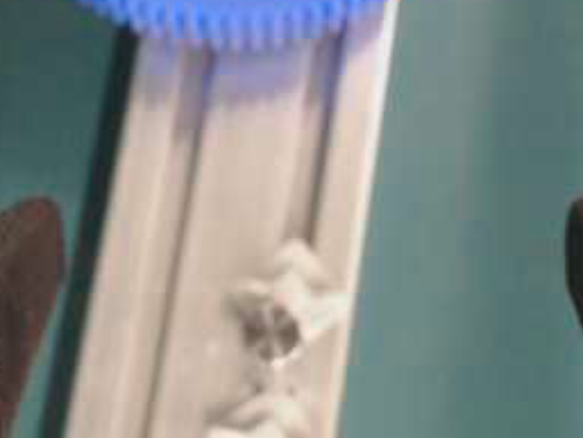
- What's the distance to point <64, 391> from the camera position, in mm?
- It's 333 millimeters away.
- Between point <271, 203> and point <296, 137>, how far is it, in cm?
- Around 1.6 centimeters, point to point.
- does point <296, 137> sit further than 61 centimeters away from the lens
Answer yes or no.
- No
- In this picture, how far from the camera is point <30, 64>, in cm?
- It's 36.0 centimeters away.
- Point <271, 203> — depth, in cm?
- About 32.4 centimeters from the camera.
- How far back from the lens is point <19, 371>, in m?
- About 0.155 meters from the camera.
